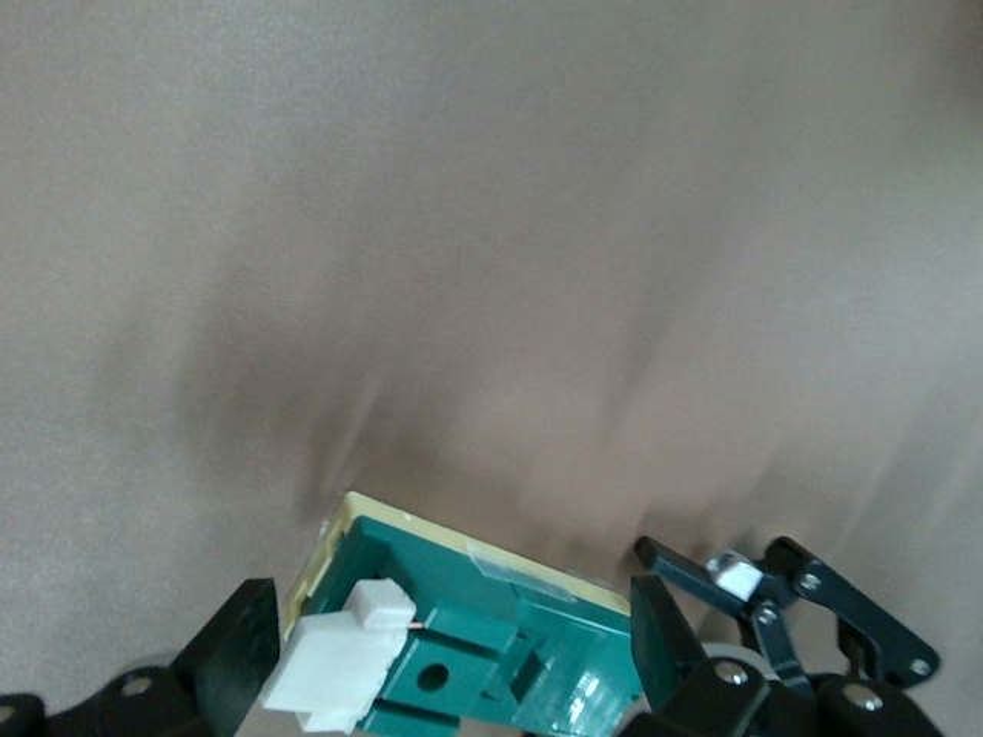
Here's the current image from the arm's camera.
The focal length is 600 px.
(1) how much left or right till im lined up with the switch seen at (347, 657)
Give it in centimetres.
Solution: left by 2.4
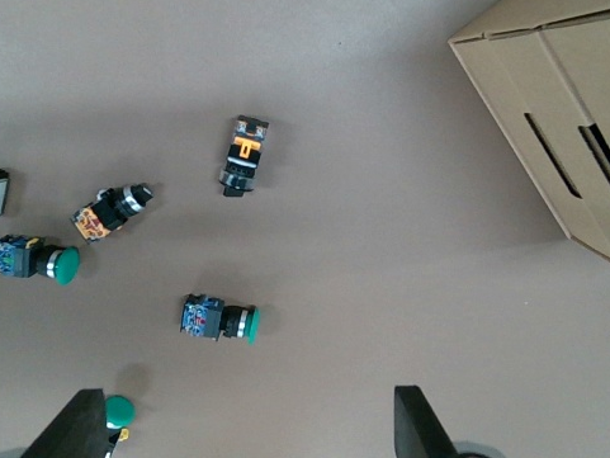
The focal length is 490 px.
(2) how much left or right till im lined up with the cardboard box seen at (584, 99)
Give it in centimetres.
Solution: right by 19.6
